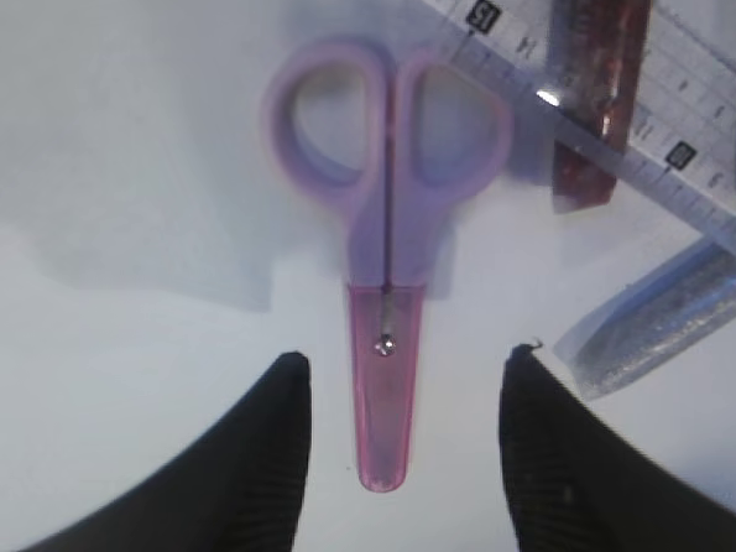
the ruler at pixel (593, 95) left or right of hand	Right
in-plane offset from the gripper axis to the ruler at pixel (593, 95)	Right: 3.6 cm / up: 5.6 cm
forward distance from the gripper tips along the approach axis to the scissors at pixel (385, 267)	2.8 cm
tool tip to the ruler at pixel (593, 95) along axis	1.9 cm
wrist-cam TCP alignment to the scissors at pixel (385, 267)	Left: 0.5 cm / up: 1.5 cm
